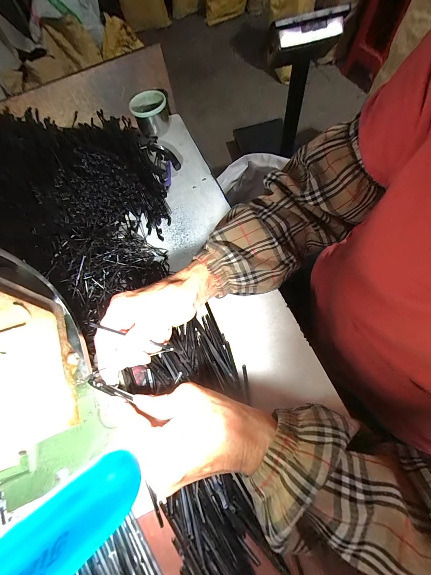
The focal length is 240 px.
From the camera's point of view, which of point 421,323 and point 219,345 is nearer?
point 421,323

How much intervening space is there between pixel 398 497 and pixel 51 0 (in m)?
2.774

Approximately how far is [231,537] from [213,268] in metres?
0.259

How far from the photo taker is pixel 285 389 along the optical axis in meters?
0.275

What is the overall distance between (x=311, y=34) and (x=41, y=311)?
41.94 inches

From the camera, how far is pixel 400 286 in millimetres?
226

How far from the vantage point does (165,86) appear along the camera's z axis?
47.6 cm

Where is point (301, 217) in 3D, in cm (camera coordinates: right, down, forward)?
(10.5, -8.7, 29.5)

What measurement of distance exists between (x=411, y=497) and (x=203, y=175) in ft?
1.533

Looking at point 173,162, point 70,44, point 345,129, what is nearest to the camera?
point 345,129

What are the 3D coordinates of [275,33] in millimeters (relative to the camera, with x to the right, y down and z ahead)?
(185, -787, 743)

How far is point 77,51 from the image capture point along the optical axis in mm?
1529

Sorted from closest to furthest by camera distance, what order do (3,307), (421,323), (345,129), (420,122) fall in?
(3,307)
(420,122)
(421,323)
(345,129)

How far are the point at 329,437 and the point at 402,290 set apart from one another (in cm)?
15.0

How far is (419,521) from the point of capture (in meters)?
0.162

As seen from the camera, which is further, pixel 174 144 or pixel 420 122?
pixel 174 144

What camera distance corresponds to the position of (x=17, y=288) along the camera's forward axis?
0.151 m

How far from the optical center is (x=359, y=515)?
0.525 ft

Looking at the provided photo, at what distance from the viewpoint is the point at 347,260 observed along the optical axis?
11.26 inches

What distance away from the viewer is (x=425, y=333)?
208 millimetres

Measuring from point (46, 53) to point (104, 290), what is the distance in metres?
1.623

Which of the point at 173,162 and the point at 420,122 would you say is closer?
the point at 420,122

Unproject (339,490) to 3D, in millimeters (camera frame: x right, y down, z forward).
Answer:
(87, 143, 169)
